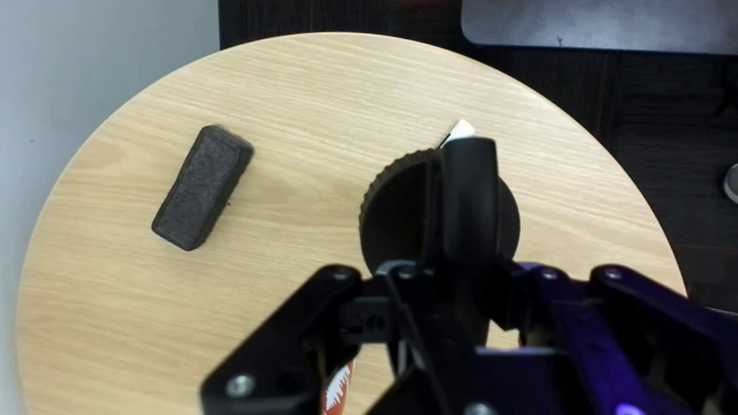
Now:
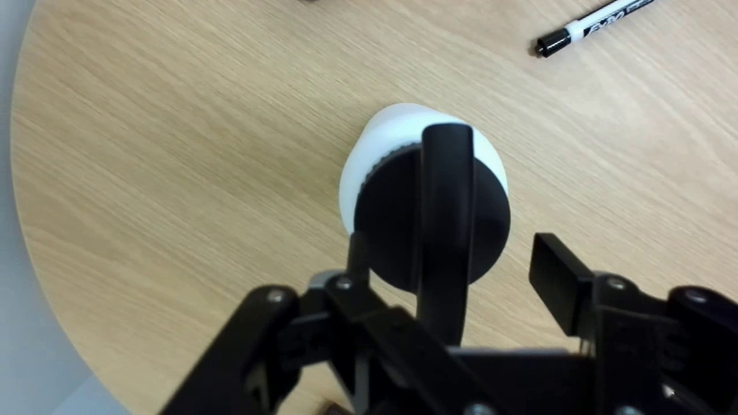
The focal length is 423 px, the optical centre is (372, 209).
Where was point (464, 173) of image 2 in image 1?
moved
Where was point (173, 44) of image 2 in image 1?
[117, 312]
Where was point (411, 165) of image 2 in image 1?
moved
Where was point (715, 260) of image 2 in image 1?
hidden
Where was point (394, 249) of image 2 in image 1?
moved
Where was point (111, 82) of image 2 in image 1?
[84, 355]
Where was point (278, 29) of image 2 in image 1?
[185, 273]
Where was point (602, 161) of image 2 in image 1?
hidden
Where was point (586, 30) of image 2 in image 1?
hidden
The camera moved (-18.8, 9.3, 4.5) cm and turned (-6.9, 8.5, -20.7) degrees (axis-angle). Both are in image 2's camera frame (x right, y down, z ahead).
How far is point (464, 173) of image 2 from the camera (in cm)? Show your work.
Match in image 1: it moved, so can't triangulate
Depth ≈ 15.8 cm
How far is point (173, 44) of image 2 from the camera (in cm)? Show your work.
Match in image 1: (117, 312)
Lens distortion: small
With the camera's turn undone = (117, 312) rotated by (6.9, -8.5, 20.7) degrees = (13, 151)
Disparity in x = 13 - 173 = -160 px
Pixels from centre = 13 - 372 = -359 px
Depth = (focal length * move right - pixels from centre * move ahead) / disparity = (423 * (-18.8) - (-359) * 4.5) / (-160) = (-7952.4 - (-1615.5)) / (-160) = -6336.9 / (-160) = 39.6 cm
